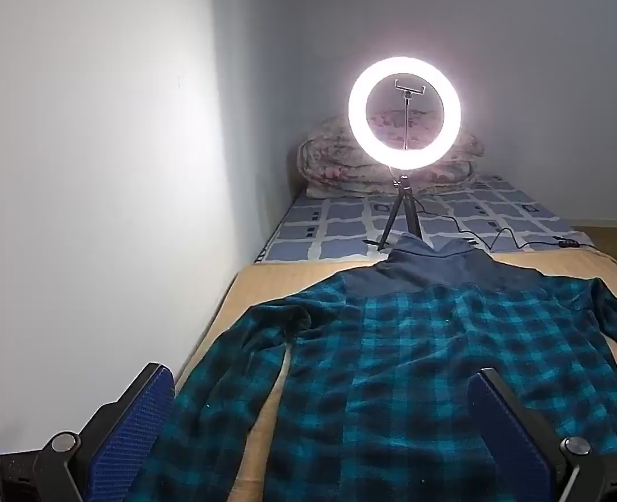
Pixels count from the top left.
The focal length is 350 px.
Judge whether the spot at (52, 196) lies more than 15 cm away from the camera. Yes
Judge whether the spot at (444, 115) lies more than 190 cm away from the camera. No
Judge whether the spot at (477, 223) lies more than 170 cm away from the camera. No
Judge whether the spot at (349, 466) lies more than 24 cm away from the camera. Yes
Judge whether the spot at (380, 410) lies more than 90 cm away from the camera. No
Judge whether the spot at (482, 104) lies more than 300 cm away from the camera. No
